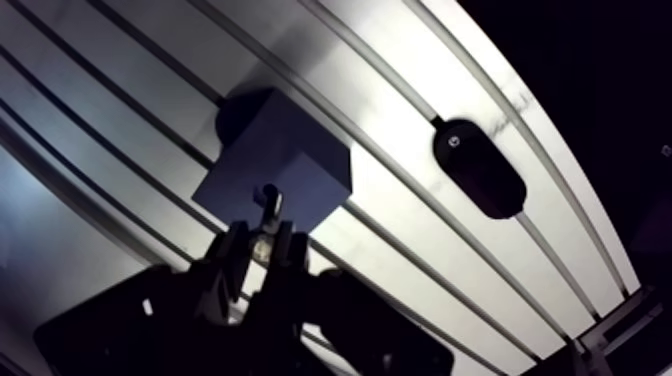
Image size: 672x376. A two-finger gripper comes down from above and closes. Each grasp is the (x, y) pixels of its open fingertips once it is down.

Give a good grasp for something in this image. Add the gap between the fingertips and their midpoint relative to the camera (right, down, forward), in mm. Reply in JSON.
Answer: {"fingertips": [[448, 194], [509, 141]], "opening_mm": 66, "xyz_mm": [118, -24, 291]}

